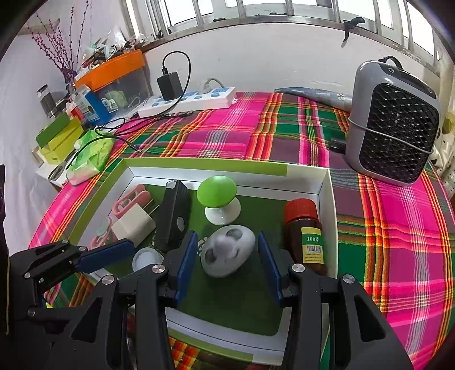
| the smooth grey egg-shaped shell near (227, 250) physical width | 29mm |
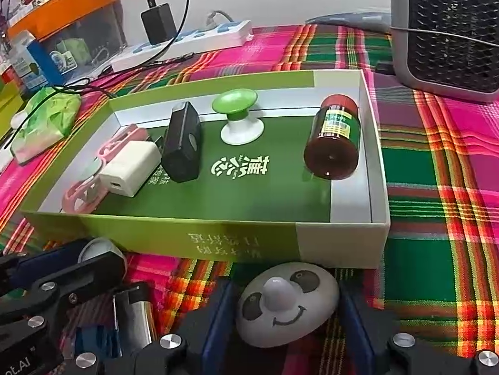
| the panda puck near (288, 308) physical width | 44mm |
